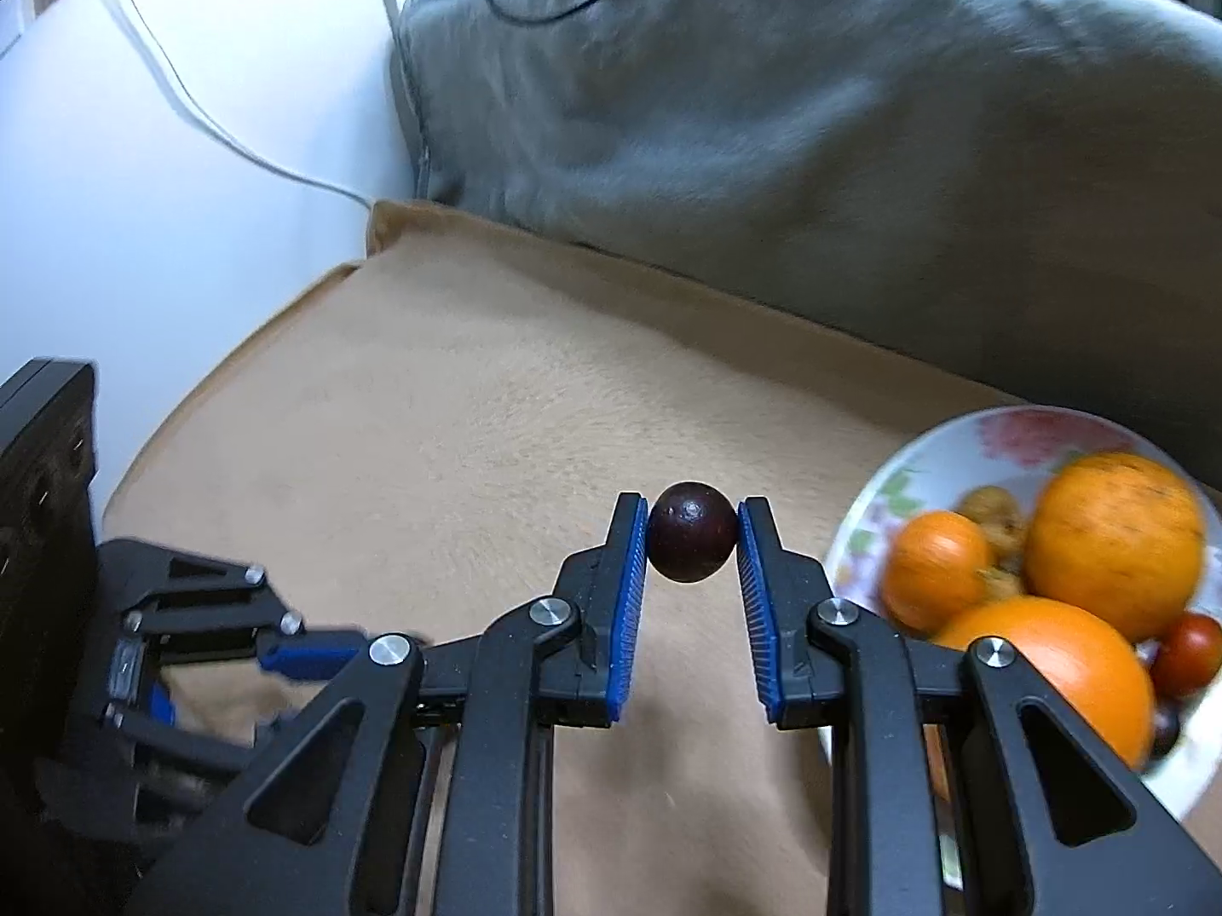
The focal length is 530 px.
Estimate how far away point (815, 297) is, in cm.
22.2
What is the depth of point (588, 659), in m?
0.070
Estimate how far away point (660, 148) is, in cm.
22.4
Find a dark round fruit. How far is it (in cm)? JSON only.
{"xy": [693, 532], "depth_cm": 11.2}
